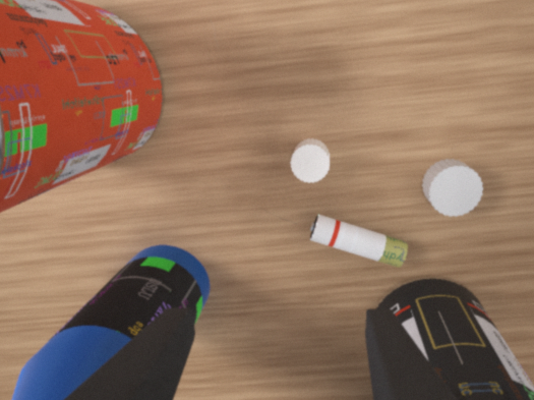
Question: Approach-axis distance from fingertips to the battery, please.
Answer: 3.8 inches

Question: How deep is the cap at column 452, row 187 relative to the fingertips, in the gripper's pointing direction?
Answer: 3.7 inches

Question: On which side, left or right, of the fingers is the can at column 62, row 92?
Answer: left

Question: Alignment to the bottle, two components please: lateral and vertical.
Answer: 2.8 inches left; 1.2 inches down

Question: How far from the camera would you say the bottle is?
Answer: 6.0 inches

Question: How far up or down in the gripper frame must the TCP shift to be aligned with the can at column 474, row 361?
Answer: 1.8 inches down

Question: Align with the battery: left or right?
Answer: right

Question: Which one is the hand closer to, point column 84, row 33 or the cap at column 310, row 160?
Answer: the cap at column 310, row 160

